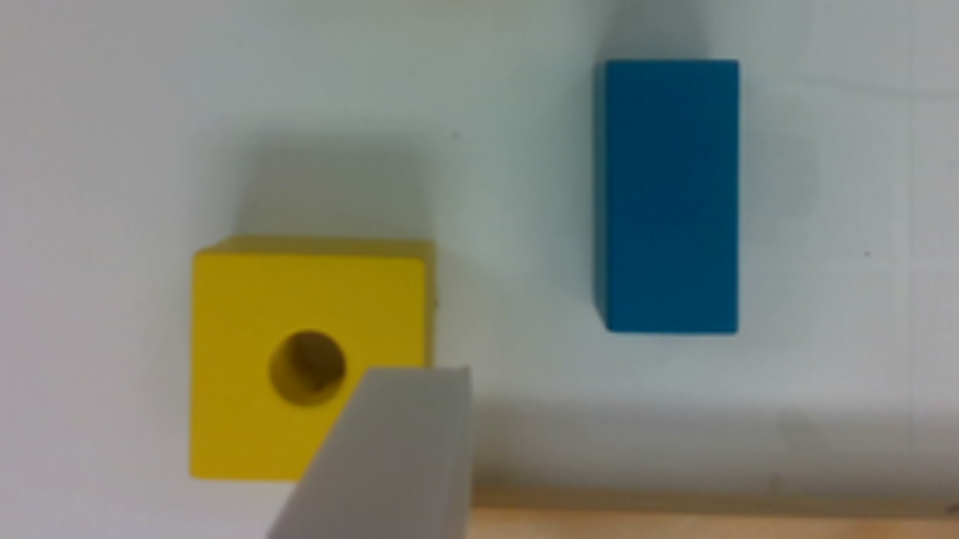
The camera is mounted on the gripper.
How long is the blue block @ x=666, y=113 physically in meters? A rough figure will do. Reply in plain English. Lengthwise, the blue block @ x=666, y=113 comes in at around 0.06 m.
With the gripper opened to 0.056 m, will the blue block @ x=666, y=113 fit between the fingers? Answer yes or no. Yes
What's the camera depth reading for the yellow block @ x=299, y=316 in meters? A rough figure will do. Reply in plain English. Along the camera's viewing axis, the yellow block @ x=299, y=316 is 0.23 m out.
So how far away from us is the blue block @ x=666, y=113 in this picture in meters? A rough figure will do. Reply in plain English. By my estimate, the blue block @ x=666, y=113 is 0.23 m from the camera.
